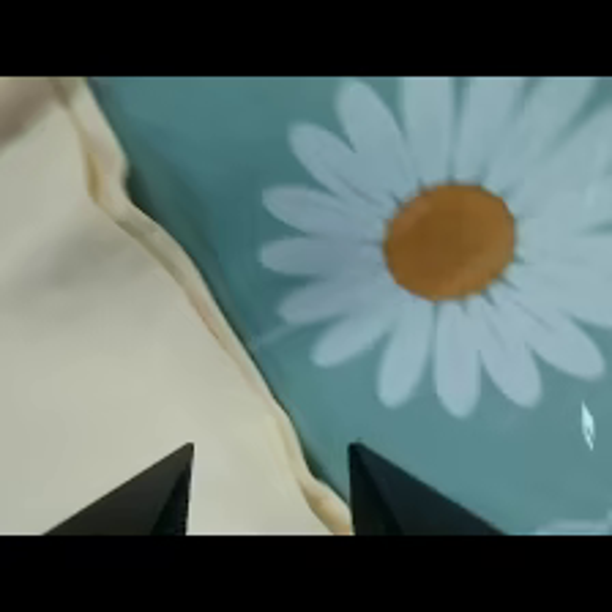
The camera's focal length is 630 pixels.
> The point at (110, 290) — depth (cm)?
About 24.0 cm.
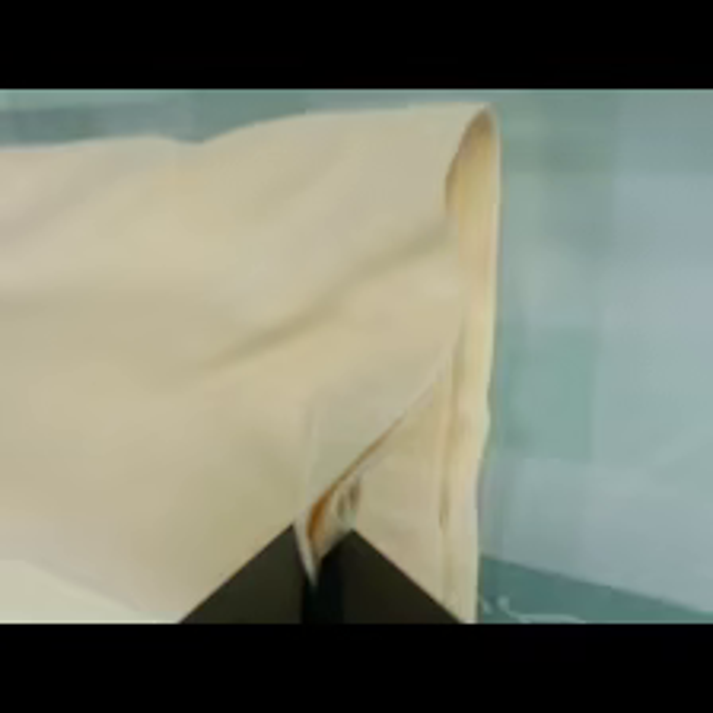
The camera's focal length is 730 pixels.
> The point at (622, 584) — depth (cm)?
About 24.2 cm.
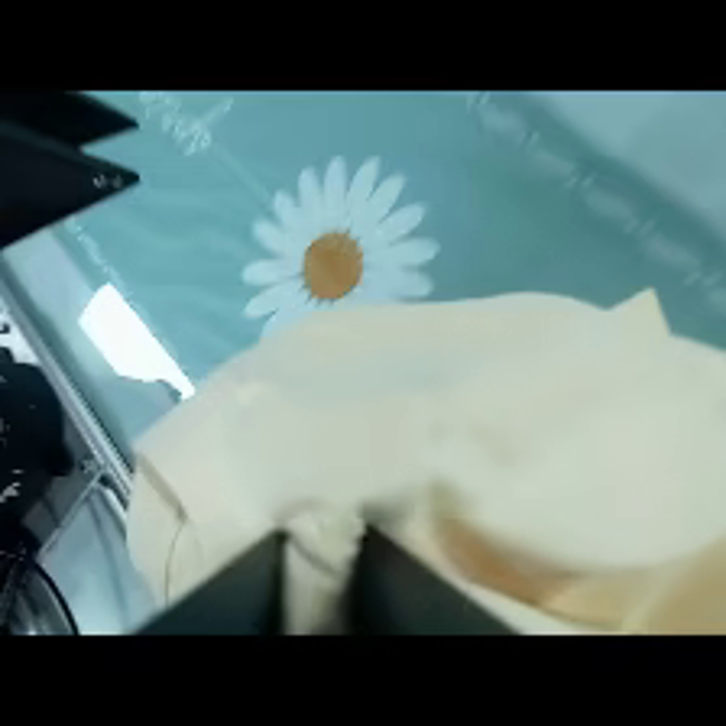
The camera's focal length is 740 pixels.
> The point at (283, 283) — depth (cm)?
About 44.3 cm.
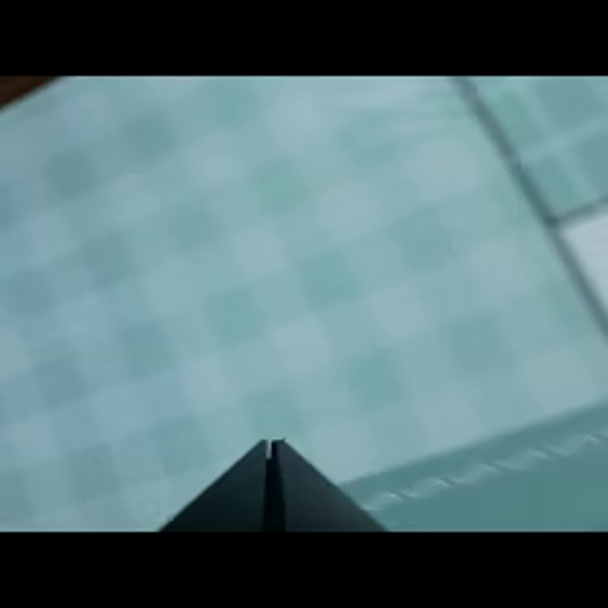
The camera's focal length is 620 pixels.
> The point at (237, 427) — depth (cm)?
About 49.4 cm.
